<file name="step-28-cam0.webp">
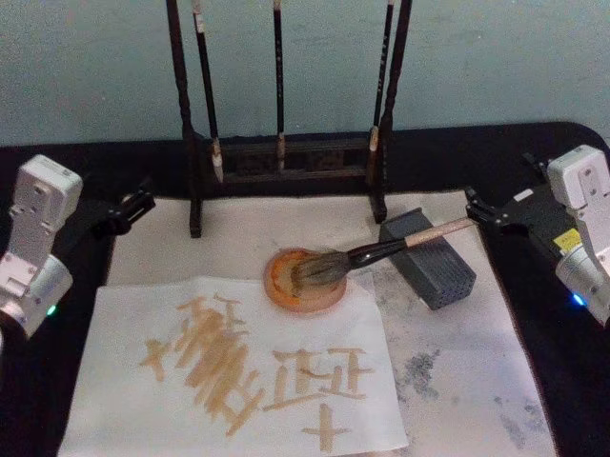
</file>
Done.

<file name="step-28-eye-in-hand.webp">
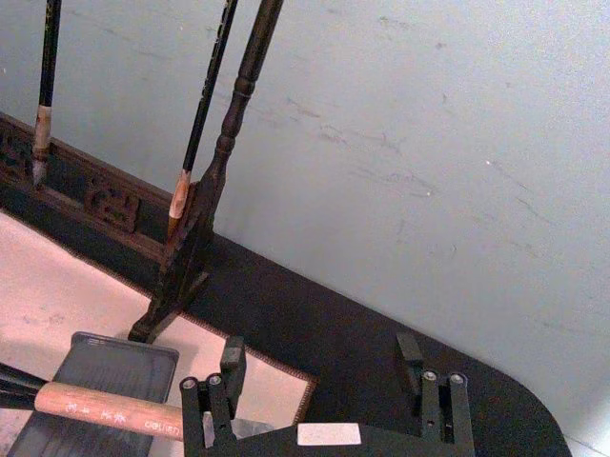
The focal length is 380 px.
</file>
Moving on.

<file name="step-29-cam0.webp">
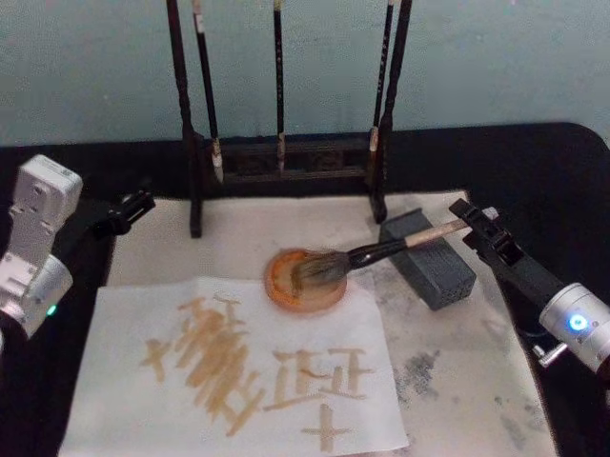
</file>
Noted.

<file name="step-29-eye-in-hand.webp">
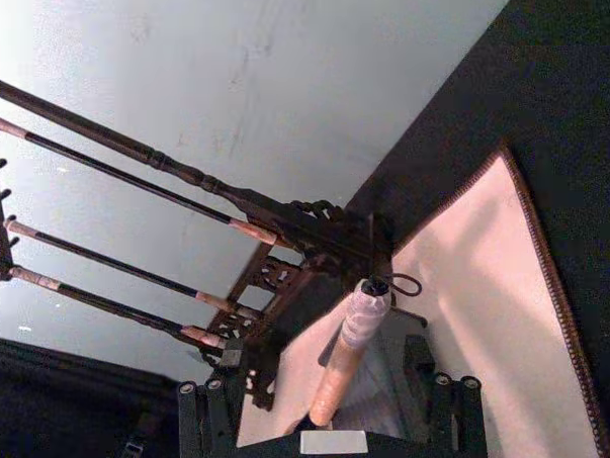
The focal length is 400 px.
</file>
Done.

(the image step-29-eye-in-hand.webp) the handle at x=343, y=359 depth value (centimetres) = 17.7
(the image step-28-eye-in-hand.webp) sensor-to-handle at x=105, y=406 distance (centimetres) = 17.1
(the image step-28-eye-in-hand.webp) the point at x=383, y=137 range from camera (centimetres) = 39.0
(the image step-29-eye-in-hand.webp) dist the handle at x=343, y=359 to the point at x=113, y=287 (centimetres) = 70.7
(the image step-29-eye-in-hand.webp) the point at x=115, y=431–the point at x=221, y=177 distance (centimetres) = 84.3
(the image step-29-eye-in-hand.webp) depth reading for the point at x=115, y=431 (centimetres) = 100.4
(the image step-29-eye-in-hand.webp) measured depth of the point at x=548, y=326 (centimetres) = 17.7
